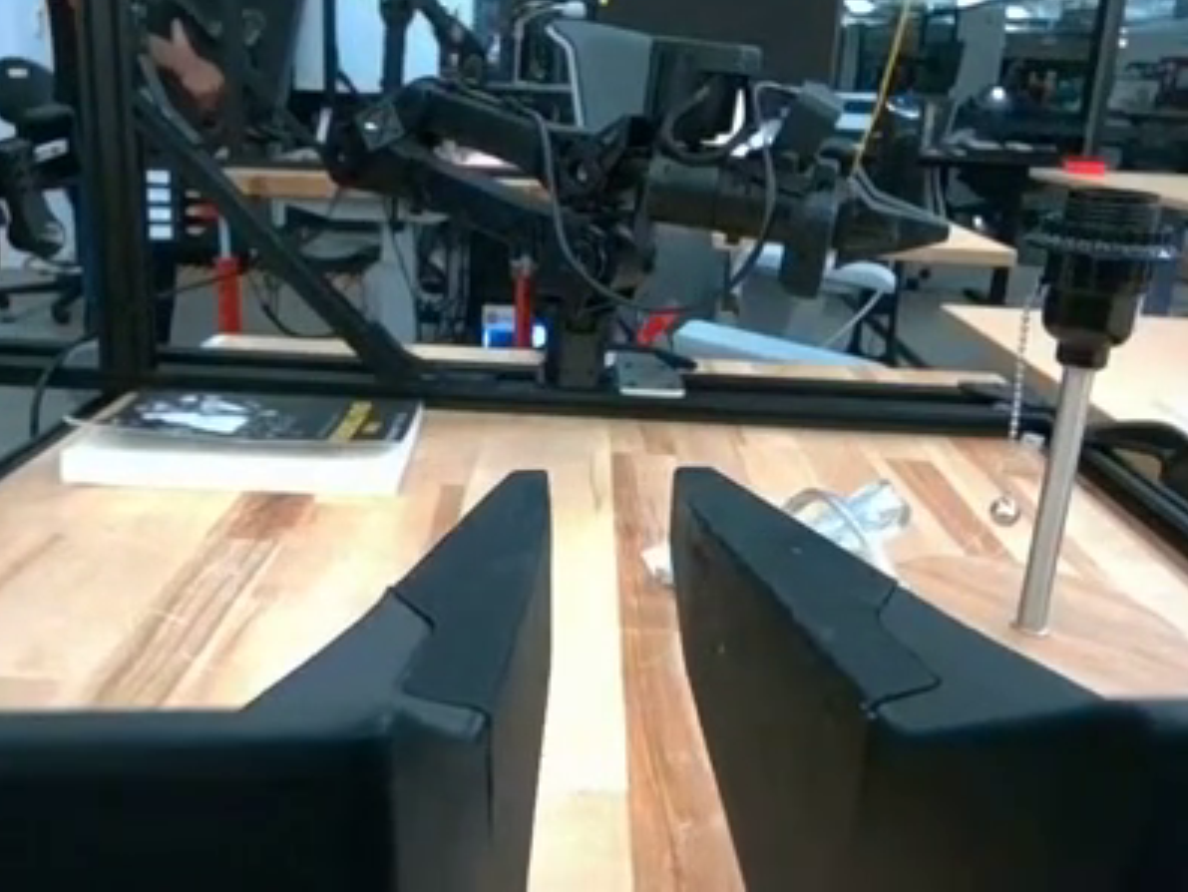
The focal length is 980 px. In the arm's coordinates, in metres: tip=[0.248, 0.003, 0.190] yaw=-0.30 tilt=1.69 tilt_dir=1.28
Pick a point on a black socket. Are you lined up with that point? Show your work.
Black socket: at (1102, 243)
Where the gripper would land if it went straight down: below the picture
Error right in the picture ≈ 0.195 m
Error up in the picture ≈ 0.259 m
Picture right, in the arm's axes = (cos(yaw), sin(yaw)) = (cos(-0.30), sin(-0.30)) = (0.955, -0.296)
Picture up, in the arm's axes = (-sin(yaw), cos(yaw)) = (0.296, 0.955)
Move = error right * picture right + error up * picture up = 0.195 * (0.955, -0.296) + 0.259 * (0.296, 0.955) = (0.263, 0.190) m
Goal = tip + move = (0.248, 0.003) + (0.263, 0.190) = (0.511, 0.193) m
Length of the move = sqrt(0.263^2 + 0.190^2) = 0.324 m
Lined up (within 0.02 m)? 0.324 >= 0.02, so no
